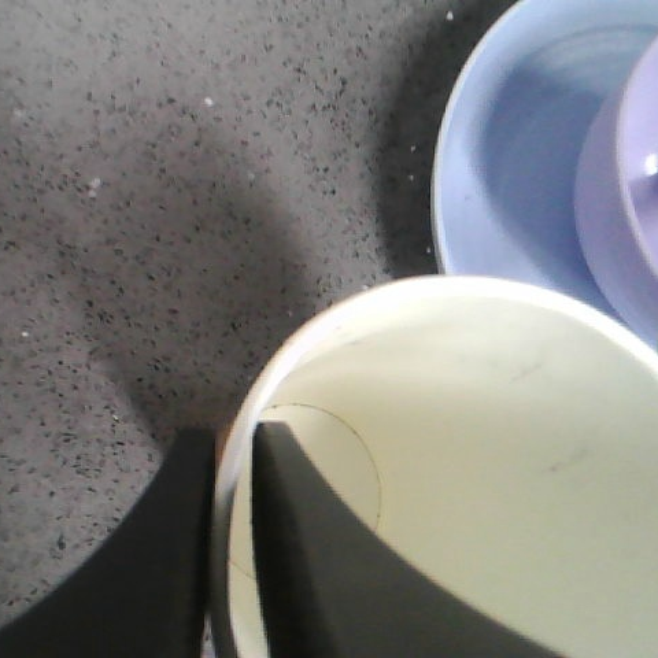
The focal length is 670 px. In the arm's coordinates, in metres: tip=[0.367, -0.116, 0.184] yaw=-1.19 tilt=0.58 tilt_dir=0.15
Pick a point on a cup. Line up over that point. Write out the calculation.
Cup: pixel (496, 425)
Spot straight below the gripper: (231, 471)
Offset right in the picture ≈ 0.063 m
Offset up in the picture ≈ 0.009 m
Picture right, in the arm's axes = (cos(yaw), sin(yaw)) = (cos(-1.19), sin(-1.19)) = (0.372, -0.928)
Picture up, in the arm's axes = (-sin(yaw), cos(yaw)) = (0.928, 0.372)
Move = offset right * picture right + offset up * picture up = 0.063 * (0.372, -0.928) + 0.009 * (0.928, 0.372) = (0.032, -0.055) m
New position = tip + move = (0.367, -0.116) + (0.032, -0.055) = (0.399, -0.171) m
Distance to move = sqrt(0.032^2 + (-0.055)^2) = 0.064 m
Lined up before the move (within 0.02 m)? 0.064 >= 0.02, so no
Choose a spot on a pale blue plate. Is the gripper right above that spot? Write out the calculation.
Pale blue plate: pixel (533, 85)
Spot straight below the gripper: (231, 471)
Offset right in the picture ≈ 0.134 m
Offset up in the picture ≈ 0.139 m
Picture right, in the arm's axes = (cos(yaw), sin(yaw)) = (cos(-1.19), sin(-1.19)) = (0.372, -0.928)
Picture up, in the arm's axes = (-sin(yaw), cos(yaw)) = (0.928, 0.372)
Move = offset right * picture right + offset up * picture up = 0.134 * (0.372, -0.928) + 0.139 * (0.928, 0.372) = (0.179, -0.073) m
New position = tip + move = (0.367, -0.116) + (0.179, -0.073) = (0.546, -0.189) m
Distance to move = sqrt(0.179^2 + (-0.073)^2) = 0.193 m
Lined up (within 0.02 m)? 0.193 >= 0.02, so no
